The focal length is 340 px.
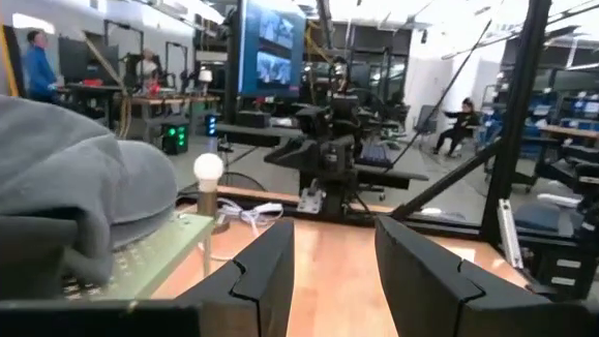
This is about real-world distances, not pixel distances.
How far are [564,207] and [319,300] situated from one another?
5.970 ft

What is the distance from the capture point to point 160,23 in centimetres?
511.9

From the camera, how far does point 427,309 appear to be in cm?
7.1

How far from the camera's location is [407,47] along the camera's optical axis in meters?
5.167

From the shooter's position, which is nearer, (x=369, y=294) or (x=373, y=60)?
(x=369, y=294)

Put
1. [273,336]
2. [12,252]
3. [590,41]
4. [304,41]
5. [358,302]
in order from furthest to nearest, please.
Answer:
[590,41] → [304,41] → [358,302] → [12,252] → [273,336]

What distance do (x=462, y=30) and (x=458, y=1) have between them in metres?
0.416

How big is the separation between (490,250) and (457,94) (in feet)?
16.177

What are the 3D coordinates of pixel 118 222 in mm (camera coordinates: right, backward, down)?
(-139, -258, 42)

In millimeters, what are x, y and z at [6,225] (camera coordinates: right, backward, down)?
(-134, -153, 26)

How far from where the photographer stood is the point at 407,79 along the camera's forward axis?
5.201m

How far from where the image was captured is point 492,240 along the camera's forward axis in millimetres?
747

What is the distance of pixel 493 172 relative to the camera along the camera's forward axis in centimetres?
73.9

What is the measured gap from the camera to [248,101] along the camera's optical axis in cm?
131.2

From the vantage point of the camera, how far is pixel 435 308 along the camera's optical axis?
0.067 metres

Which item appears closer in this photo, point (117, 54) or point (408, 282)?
point (408, 282)

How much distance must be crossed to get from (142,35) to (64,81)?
4.224 ft

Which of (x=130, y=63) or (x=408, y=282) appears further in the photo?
(x=130, y=63)

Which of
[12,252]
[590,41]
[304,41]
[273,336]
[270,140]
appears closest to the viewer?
[273,336]

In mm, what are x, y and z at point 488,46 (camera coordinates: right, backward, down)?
(2744, -4795, -1775)

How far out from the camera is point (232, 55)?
1.204m

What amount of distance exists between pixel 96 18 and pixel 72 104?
138.4 cm

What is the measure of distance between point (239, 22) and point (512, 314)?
4.061 ft
